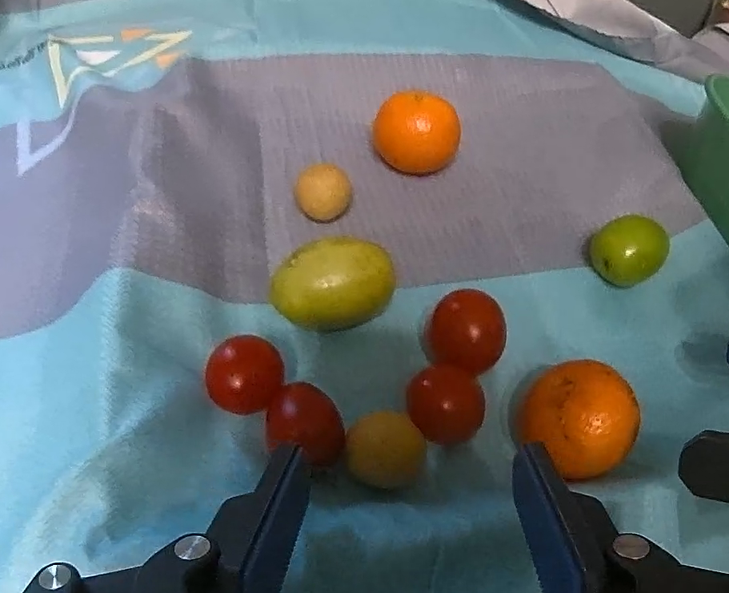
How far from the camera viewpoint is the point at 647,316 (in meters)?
0.209

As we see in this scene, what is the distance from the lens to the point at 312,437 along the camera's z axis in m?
0.144

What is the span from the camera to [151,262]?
0.171m

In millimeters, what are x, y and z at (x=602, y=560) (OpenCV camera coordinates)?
(39, 45, 68)

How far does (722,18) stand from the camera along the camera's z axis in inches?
18.17

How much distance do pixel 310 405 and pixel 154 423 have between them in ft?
0.161

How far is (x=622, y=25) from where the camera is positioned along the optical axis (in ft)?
1.377

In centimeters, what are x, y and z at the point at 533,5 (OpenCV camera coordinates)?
(16.3, -30.2, 42.1)

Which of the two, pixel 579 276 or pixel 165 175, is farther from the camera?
pixel 579 276

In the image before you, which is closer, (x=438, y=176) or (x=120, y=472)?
(x=120, y=472)

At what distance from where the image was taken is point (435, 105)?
23.4cm

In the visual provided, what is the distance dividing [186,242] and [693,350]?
8.98 inches

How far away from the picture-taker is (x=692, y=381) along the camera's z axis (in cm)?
18.3

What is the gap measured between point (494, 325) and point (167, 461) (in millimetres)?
120

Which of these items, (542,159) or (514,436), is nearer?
(514,436)

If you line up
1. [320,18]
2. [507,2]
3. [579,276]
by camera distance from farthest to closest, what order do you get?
[507,2] > [320,18] > [579,276]

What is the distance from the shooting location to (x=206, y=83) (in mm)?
248

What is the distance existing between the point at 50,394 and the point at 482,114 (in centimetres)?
27.0

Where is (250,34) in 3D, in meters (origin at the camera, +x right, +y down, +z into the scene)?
(-0.091, -0.201, 0.335)

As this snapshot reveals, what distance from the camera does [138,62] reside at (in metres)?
0.302

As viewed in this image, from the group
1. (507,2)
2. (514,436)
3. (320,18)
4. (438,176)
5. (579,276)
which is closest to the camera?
(514,436)

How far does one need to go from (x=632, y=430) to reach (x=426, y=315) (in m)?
0.094

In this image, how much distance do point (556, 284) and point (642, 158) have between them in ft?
0.376
